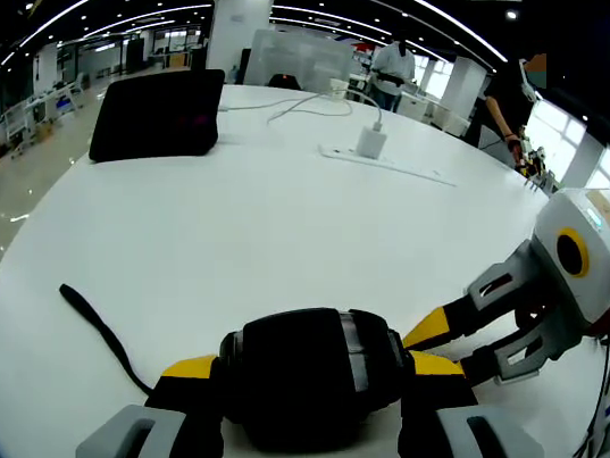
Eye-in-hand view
In this image, the depth of the black tape measure at x=302, y=384 is roughly 67 millimeters.
In this photo, of the white counter at x=245, y=219 and the spot at pixel x=474, y=210, the one closer to the camera is the white counter at x=245, y=219.
The extra depth of the spot at pixel x=208, y=172 over the spot at pixel x=284, y=252 is 80 millimeters.
Looking through the camera, the spot at pixel x=241, y=153 is about 354 millimeters away.
The direct distance between the white counter at x=245, y=219 and the black tape measure at x=302, y=384 works out to 199 millimeters.
In this image, the depth of the spot at pixel x=192, y=302 is roughly 168 millimeters.
